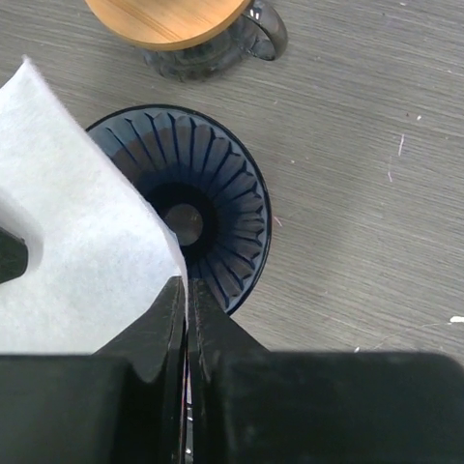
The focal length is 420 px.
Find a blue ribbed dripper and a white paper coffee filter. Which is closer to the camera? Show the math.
Blue ribbed dripper: at (216, 207), depth ≈ 21.0 cm
White paper coffee filter: at (61, 250), depth ≈ 15.4 cm
Comparison: 15.4 < 21.0
Closer: white paper coffee filter
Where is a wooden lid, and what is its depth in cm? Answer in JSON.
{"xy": [172, 19], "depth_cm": 25.2}
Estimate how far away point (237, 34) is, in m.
0.306
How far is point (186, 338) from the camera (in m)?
0.097
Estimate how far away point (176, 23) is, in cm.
25.1
